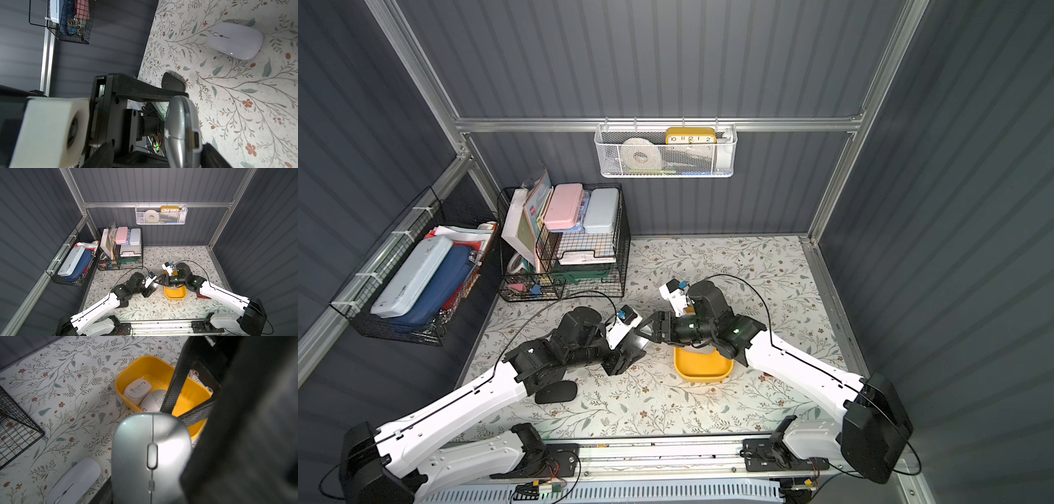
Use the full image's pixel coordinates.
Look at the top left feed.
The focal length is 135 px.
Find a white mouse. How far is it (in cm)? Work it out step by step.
Pixel: (237, 40)
Endpoints: (212, 31), (260, 48)
Size in the image = √((260 - 212)² + (48 - 31)²) = 51 px
True size ≈ 10.0 cm
Depth = focal length · true size / size in the image = 135 · 10.0 / 51 = 26.5 cm
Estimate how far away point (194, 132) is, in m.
0.081
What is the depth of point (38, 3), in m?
0.454
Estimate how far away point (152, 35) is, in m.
0.597
